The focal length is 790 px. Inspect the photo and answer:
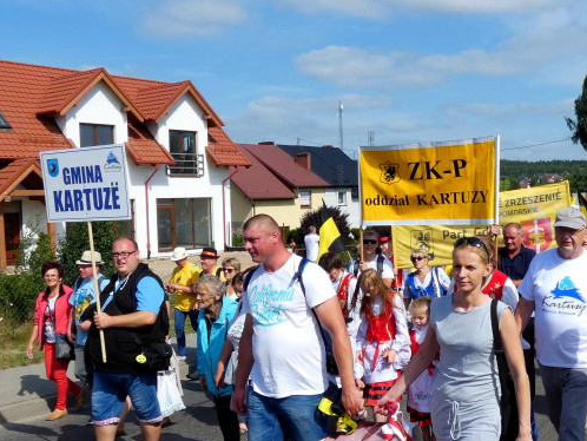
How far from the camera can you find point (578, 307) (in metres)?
4.83

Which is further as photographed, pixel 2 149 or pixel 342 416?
pixel 2 149

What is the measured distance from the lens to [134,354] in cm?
574

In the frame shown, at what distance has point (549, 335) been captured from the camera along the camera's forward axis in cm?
487

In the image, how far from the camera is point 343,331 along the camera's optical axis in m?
4.28

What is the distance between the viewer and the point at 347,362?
4.22 meters

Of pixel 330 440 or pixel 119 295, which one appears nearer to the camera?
pixel 330 440

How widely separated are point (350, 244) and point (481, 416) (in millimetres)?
31559

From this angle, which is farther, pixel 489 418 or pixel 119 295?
pixel 119 295

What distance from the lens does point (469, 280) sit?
3.91 m

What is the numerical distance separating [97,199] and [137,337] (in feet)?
6.18

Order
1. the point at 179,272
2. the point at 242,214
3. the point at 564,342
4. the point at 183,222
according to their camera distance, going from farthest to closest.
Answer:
the point at 242,214, the point at 183,222, the point at 179,272, the point at 564,342

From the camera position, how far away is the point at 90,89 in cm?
2933

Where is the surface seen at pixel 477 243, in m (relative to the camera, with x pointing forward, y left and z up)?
(4.05, -0.96, -0.12)

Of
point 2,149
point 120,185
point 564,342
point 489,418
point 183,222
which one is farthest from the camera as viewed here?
point 183,222

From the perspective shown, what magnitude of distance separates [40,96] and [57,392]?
22436 mm

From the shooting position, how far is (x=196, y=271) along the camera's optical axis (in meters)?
9.15

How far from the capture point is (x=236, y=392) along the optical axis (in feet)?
15.1

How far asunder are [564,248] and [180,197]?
28551 millimetres

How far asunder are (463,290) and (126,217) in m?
4.16

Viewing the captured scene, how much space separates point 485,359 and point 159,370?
112 inches

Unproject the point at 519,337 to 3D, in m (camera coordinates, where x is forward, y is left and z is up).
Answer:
(4.00, -1.18, -0.61)

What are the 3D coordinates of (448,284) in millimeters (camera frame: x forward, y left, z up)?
(7400, -1478, -614)
